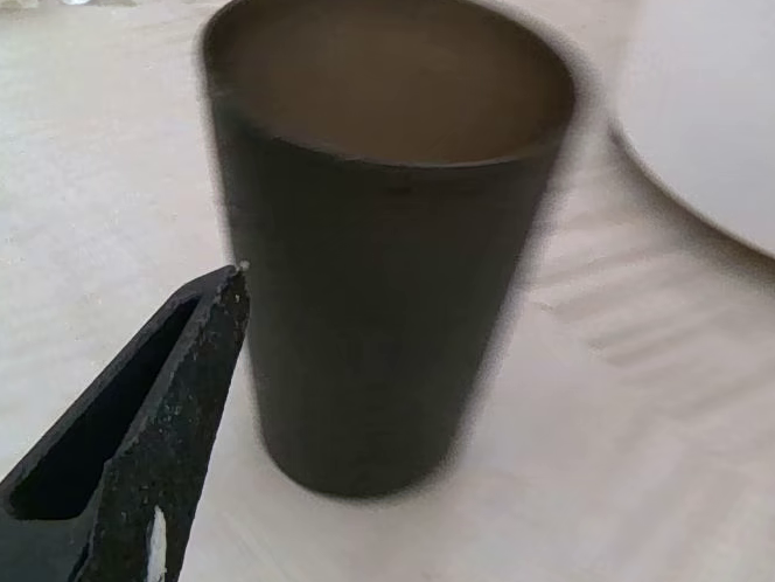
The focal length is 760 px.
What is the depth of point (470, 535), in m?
0.207
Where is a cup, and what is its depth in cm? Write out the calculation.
Pixel: (376, 279)
Opposite edges: (232, 257), (545, 206)
Size in pixels = √((545 − 232)² + (257 − 206)²) = 317 px
Actual size ≈ 7.0 cm
Distance = focal length × actual size / size in pixels = 760 × 7.0 / 317 = 16.8 cm
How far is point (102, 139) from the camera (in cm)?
31.0
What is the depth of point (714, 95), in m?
0.299
